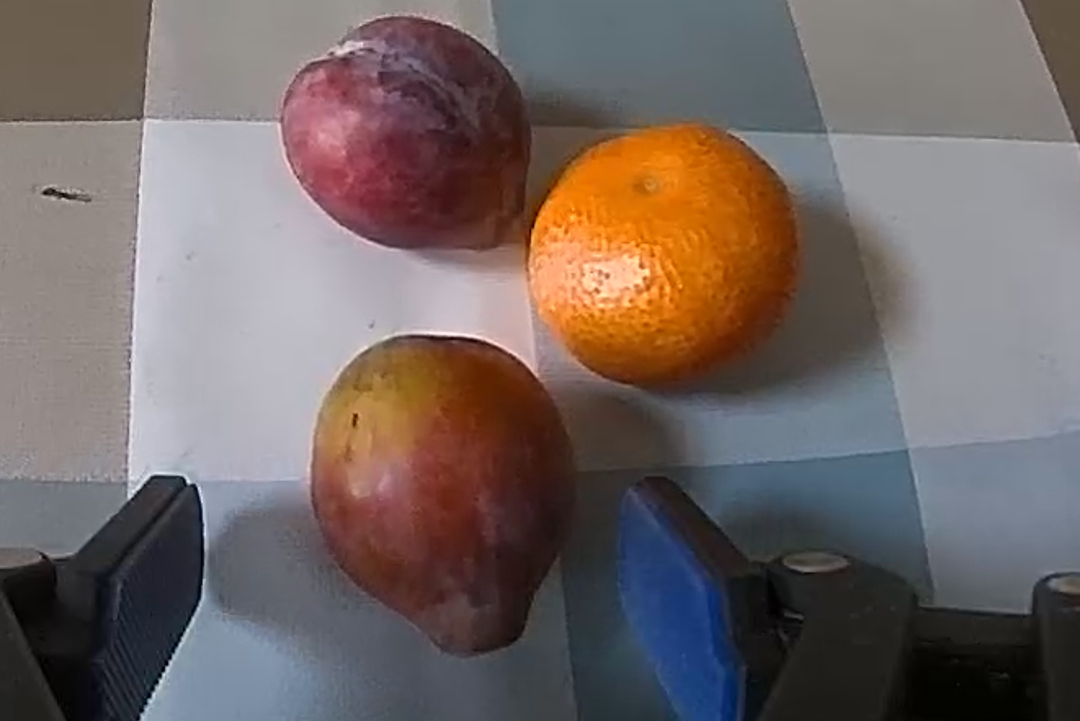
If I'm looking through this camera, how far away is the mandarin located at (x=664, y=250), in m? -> 0.169
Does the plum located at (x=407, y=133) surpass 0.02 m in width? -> Yes
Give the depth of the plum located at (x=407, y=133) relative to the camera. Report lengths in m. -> 0.176
